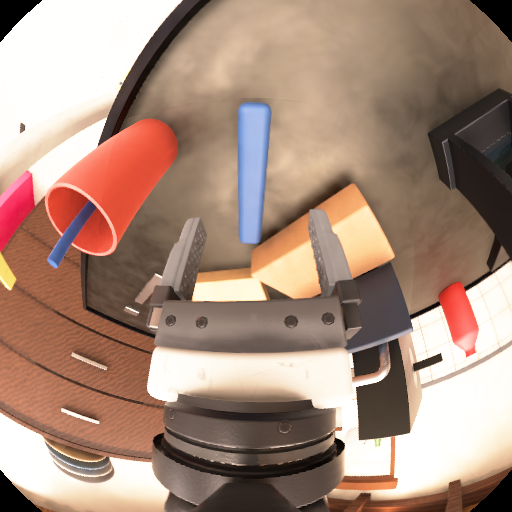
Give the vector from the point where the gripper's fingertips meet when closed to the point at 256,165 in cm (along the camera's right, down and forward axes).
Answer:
(0.1, -6.6, 5.4)

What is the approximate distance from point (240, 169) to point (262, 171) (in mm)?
22

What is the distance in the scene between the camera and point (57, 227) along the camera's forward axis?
0.10 metres

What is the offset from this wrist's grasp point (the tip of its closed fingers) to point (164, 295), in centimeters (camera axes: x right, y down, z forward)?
(-4.2, 4.0, -4.3)

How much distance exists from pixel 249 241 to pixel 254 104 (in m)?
0.17

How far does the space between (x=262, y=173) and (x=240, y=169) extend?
2.2 centimetres

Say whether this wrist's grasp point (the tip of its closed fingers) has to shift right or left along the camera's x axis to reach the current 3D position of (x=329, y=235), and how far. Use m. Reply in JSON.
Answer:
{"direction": "right", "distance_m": 0.040}

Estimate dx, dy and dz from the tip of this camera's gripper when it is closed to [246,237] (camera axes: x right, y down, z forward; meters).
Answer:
(-0.012, -0.002, 0.132)

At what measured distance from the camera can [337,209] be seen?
211mm

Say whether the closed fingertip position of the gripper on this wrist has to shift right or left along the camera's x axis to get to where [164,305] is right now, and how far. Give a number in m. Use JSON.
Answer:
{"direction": "left", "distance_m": 0.036}

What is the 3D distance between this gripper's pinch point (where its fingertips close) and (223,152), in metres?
0.11

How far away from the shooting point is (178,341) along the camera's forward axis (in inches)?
2.49

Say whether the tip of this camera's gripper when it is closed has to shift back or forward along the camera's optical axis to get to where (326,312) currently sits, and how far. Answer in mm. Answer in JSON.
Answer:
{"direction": "back", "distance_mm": 63}

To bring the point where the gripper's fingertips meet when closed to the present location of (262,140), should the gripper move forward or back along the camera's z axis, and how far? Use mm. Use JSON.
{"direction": "forward", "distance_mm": 34}

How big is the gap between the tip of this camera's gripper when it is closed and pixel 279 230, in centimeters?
15.5

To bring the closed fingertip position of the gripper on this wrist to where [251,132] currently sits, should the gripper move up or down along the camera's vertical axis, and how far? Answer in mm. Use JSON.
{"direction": "up", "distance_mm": 88}

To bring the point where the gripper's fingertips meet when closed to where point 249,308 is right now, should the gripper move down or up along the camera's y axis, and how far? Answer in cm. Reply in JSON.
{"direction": "down", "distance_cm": 4.1}

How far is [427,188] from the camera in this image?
200 millimetres

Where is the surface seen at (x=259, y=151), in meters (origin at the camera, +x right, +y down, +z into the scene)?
(0.003, -0.098, 0.171)

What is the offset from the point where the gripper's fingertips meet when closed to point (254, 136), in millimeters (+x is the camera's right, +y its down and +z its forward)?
(-1, -85, 31)
